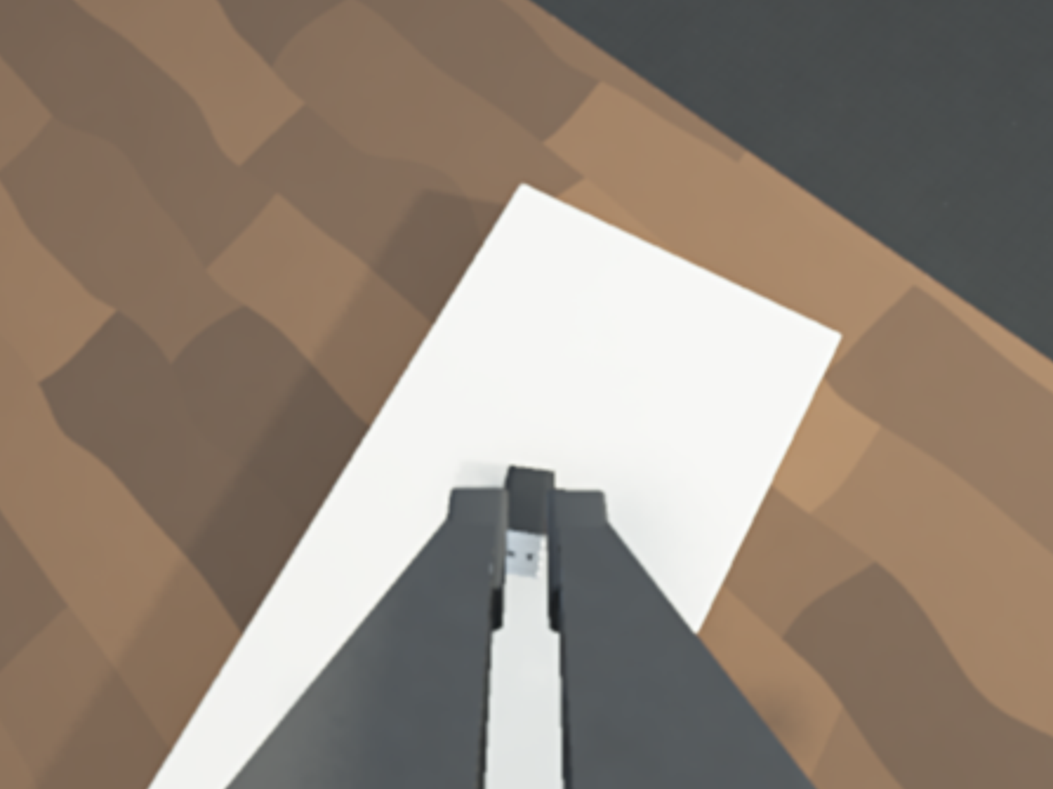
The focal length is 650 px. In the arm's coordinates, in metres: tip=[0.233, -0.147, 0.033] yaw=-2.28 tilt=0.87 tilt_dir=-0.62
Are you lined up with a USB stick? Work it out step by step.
USB stick: at (526, 516)
Where the gripper would land if lowered straight down: (552, 507)
Error right in the picture ≈ -0.007 m
Error up in the picture ≈ -0.003 m
Picture right, in the arm's axes = (cos(yaw), sin(yaw)) = (cos(-2.28), sin(-2.28)) = (-0.651, -0.759)
Picture up, in the arm's axes = (-sin(yaw), cos(yaw)) = (0.759, -0.651)
Move = error right · picture right + error up · picture up = -0.007 · (-0.651, -0.759) + (-0.003) · (0.759, -0.651) = (0.002, 0.007) m
Goal = tip + move = (0.233, -0.147) + (0.002, 0.007) = (0.235, -0.140) m
Length of the move = √(0.002² + 0.007²) = 0.007 m
Lined up (within 0.02 m)? 0.007 < 0.02, so yes
